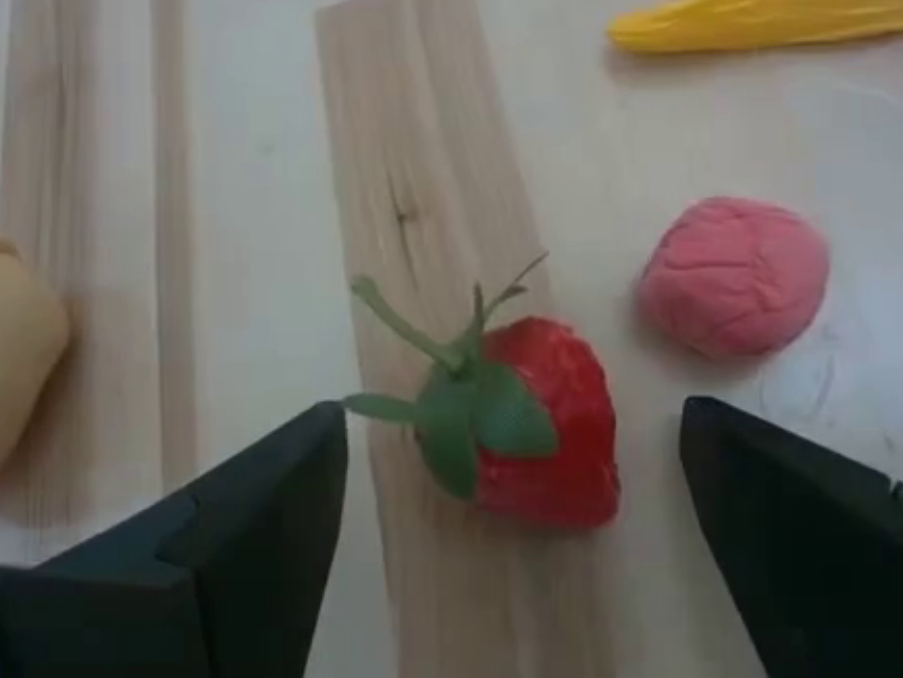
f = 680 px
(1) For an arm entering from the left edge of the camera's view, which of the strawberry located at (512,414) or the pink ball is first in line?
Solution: the strawberry
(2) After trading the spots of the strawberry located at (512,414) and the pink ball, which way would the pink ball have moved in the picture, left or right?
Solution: left
